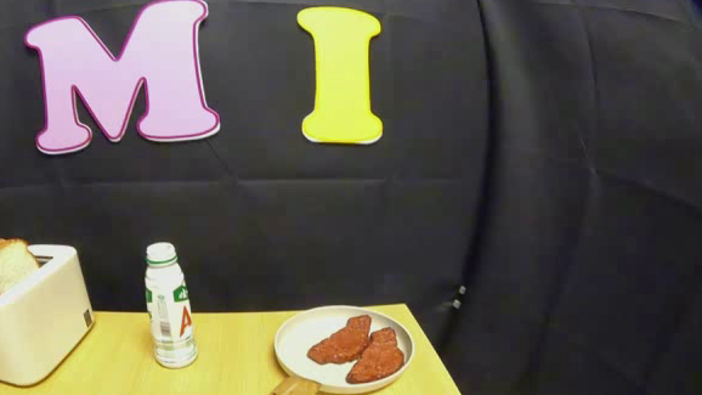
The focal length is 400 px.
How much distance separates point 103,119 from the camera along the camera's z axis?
1.963 ft

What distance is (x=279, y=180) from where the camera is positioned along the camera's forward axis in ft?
2.407

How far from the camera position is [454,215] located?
884 millimetres

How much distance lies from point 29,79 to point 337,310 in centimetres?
75.6

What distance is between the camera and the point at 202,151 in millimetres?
673

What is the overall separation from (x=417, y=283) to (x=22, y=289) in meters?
0.792

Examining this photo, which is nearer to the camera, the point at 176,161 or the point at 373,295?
the point at 176,161

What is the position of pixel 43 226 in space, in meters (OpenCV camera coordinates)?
(-0.594, 0.055, 0.580)

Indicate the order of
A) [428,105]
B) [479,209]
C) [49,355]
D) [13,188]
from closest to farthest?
[49,355]
[13,188]
[428,105]
[479,209]

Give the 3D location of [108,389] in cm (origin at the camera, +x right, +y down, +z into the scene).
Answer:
(-30.2, 29.7, 38.2)

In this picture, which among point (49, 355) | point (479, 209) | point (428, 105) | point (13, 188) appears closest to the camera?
point (49, 355)

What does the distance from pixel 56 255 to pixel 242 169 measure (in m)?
0.379

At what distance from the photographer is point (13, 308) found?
12.60 inches

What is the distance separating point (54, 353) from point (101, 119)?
48.5cm

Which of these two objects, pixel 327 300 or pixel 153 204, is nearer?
pixel 153 204

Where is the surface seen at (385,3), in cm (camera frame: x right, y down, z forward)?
(11.9, -46.4, 74.7)

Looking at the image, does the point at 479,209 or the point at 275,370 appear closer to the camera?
the point at 275,370

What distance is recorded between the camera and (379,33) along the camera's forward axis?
0.751 m

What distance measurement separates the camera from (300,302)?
0.796 metres

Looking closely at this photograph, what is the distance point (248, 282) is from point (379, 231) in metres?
0.300

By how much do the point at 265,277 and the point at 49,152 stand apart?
1.722 ft

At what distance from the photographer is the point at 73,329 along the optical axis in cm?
45.4

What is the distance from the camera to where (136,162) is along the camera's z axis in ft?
2.078
